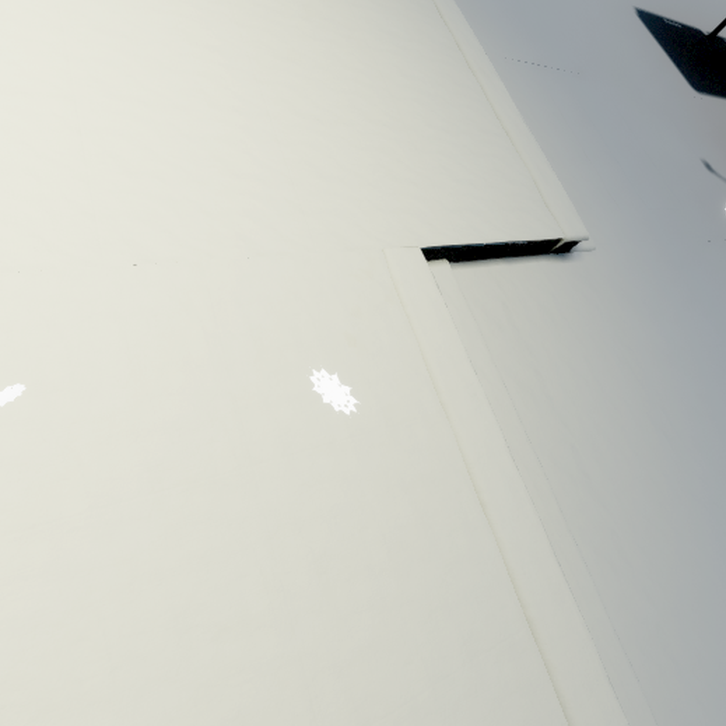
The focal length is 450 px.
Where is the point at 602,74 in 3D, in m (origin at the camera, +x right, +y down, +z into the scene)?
(3.68, -4.44, 6.70)

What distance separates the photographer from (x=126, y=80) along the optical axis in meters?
2.94

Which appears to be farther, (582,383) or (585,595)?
(582,383)

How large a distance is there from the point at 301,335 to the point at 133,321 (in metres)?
0.91

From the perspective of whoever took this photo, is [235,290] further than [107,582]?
Yes

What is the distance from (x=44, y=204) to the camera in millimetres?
2403

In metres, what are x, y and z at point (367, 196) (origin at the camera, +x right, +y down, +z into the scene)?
(0.03, -1.27, 3.36)

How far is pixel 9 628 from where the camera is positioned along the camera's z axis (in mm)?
1742

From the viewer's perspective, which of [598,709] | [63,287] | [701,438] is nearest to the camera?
[63,287]

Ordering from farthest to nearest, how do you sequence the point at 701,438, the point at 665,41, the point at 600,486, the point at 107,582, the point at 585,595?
the point at 665,41, the point at 701,438, the point at 600,486, the point at 585,595, the point at 107,582

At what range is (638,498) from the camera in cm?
355

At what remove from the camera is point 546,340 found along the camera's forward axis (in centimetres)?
385

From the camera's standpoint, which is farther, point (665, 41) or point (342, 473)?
point (665, 41)

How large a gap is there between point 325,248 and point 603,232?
11.6 feet

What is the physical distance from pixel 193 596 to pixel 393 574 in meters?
0.97

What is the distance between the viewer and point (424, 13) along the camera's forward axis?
4.86 meters

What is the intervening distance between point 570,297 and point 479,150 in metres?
1.64

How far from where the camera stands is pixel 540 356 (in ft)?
12.3

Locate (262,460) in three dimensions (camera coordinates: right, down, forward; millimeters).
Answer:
(-517, 498, 2324)

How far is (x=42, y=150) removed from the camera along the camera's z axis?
8.29 feet

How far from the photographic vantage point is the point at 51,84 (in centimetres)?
271

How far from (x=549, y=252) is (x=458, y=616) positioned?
335 centimetres

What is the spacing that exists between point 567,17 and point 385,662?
9.22 metres
